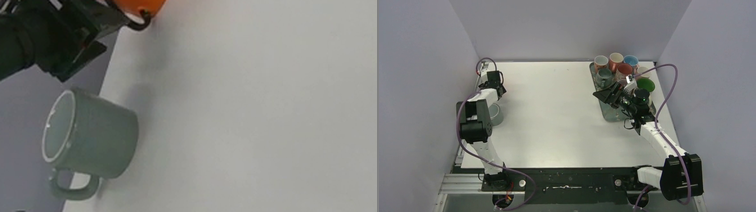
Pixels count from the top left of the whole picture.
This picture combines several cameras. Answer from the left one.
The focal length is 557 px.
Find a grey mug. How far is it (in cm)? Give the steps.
Position in the image: (89, 135)
Opposite edges: (42, 132), (127, 166)
Size in pixels = sqrt((127 - 42)^2 + (166 - 132)^2) = 92 px
True size: about 11.4 cm
Distance from the camera = focal length * true size / size in pixels = 557 * 11.4 / 92 = 69.0 cm
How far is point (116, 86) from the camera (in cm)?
76.8
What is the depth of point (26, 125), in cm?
82.4
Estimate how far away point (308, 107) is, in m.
0.449
